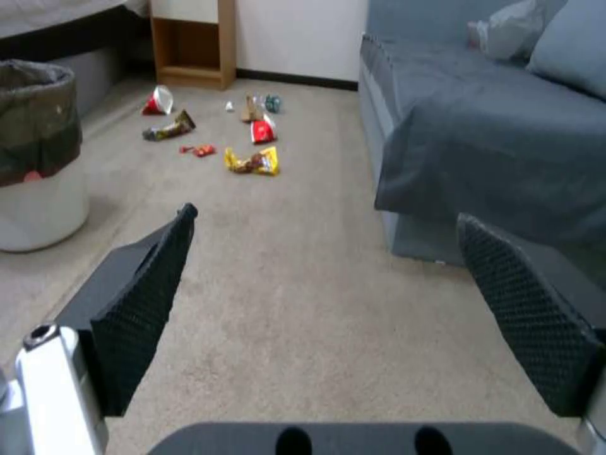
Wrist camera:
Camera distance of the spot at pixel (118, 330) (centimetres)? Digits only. 7.1
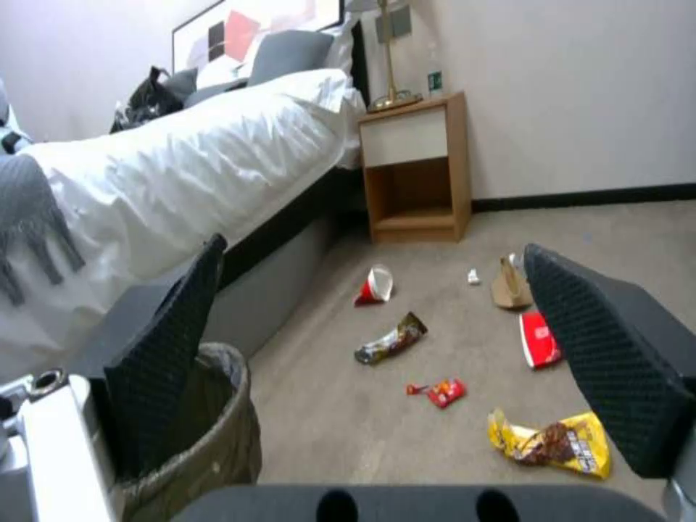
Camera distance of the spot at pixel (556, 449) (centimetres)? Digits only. 58.0
